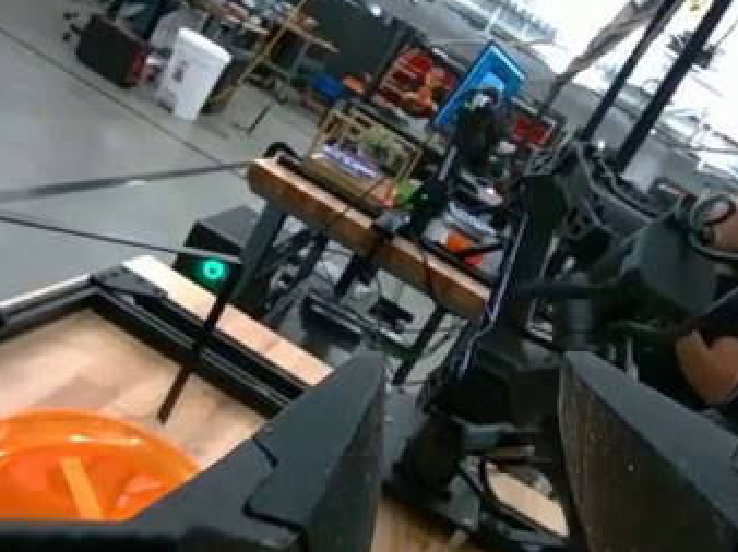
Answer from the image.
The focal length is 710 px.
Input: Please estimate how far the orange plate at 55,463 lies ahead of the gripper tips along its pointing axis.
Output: 25.3 cm.
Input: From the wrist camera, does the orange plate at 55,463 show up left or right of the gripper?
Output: Left.
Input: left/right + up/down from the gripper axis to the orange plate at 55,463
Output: Left by 22.6 cm, down by 20.0 cm.
